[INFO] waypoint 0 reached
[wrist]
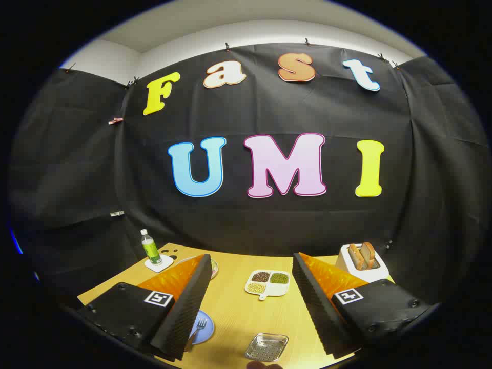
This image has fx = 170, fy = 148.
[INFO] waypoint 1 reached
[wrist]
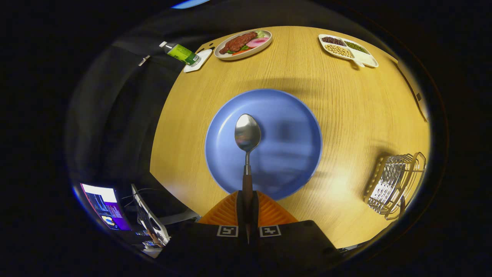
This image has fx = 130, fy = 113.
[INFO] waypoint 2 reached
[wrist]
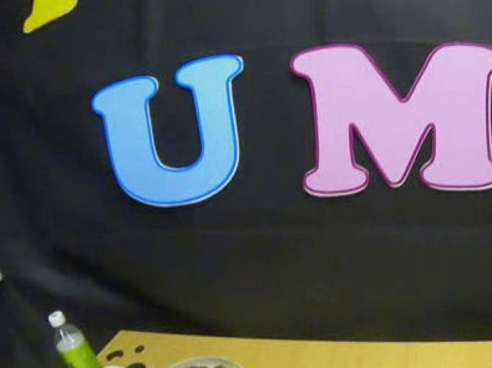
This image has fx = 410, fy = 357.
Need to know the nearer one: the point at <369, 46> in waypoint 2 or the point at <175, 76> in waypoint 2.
point at <369, 46> in waypoint 2

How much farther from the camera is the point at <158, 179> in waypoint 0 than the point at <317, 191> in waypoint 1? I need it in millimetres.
717

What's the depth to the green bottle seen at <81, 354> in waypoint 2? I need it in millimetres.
673

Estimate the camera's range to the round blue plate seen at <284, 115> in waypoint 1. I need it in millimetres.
202

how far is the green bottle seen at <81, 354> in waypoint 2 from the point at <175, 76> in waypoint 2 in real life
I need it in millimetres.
615

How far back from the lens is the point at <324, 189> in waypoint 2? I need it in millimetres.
735

